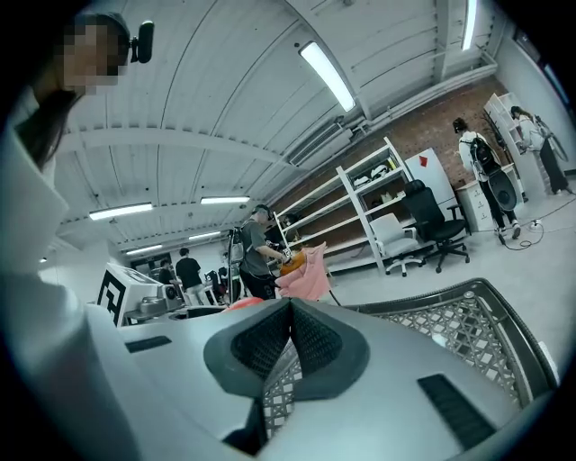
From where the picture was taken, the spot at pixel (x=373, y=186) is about 2.22 metres away.
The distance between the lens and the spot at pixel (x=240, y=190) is 3.49 metres.
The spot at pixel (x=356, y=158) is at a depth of 2.66 metres.
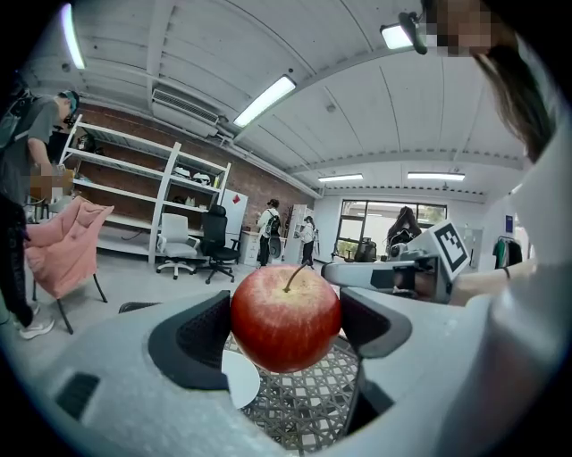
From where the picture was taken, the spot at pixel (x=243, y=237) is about 3.11 metres away.
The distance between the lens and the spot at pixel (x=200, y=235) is 2.22 metres.
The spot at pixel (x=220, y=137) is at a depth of 2.35 metres.
